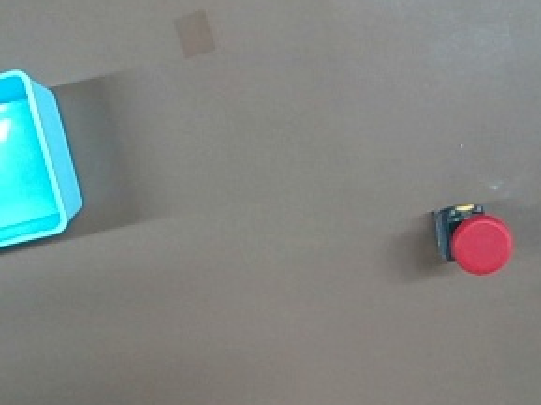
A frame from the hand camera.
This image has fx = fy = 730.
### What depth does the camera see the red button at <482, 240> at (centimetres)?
about 46.0 centimetres

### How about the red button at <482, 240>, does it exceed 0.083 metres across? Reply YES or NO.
NO

